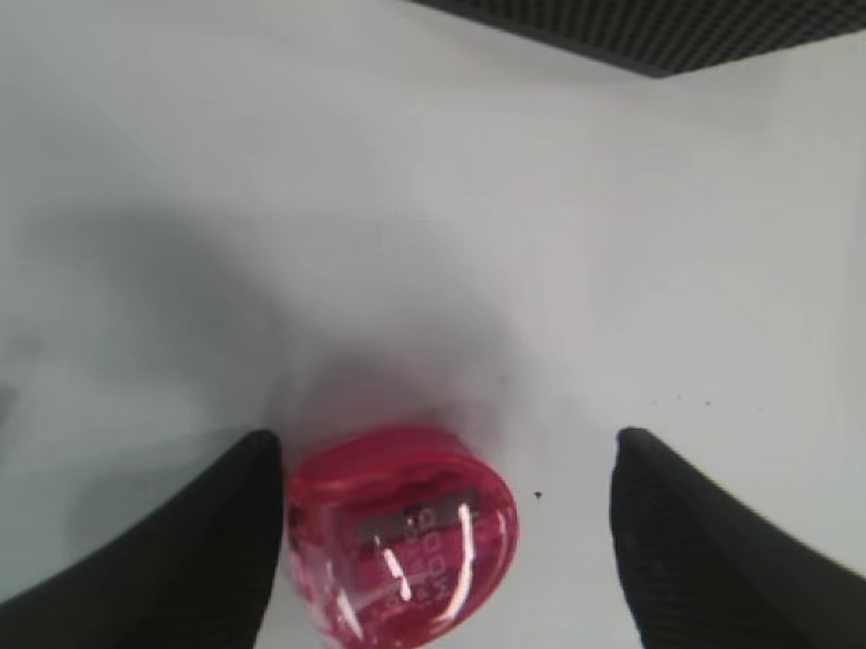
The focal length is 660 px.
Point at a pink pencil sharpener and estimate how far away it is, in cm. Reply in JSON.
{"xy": [402, 534], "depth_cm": 11.6}
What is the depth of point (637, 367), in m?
0.15
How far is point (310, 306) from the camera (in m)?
0.12
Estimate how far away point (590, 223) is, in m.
0.14
